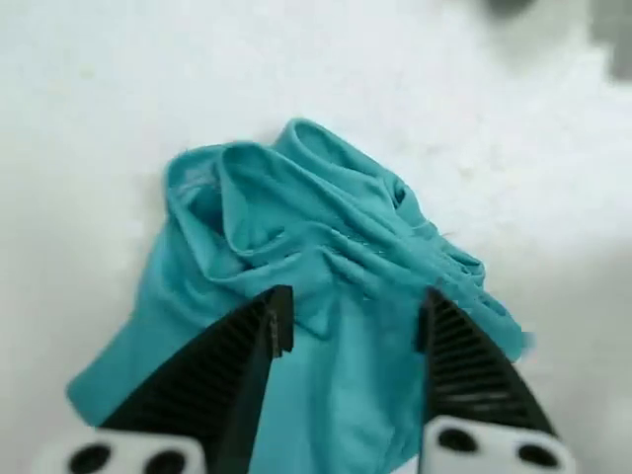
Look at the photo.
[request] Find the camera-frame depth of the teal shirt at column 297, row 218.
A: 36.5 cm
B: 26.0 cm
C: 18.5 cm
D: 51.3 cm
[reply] C
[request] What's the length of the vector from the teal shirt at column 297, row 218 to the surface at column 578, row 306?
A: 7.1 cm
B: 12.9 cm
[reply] B
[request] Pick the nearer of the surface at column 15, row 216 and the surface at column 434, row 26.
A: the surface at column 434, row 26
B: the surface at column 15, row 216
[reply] A
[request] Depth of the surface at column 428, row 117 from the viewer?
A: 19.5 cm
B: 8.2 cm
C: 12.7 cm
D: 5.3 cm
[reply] A
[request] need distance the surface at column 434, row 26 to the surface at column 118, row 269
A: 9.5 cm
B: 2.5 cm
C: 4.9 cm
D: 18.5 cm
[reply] D
